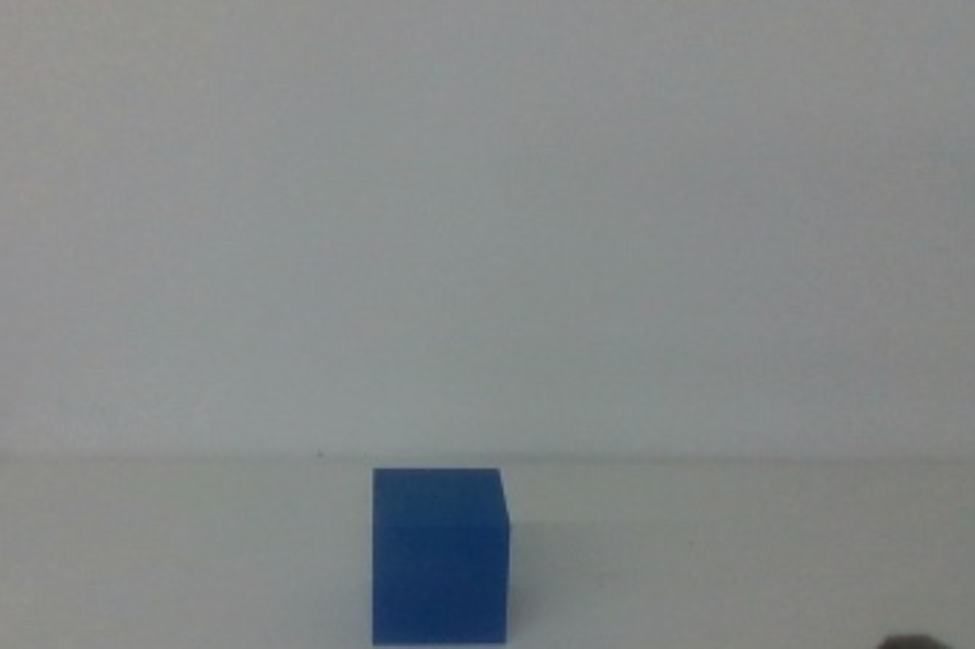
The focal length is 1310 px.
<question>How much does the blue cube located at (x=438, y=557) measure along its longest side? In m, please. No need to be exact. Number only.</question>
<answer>0.07</answer>
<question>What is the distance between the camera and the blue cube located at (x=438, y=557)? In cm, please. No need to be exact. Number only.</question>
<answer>48</answer>
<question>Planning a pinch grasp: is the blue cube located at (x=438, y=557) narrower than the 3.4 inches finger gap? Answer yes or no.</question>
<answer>Yes</answer>
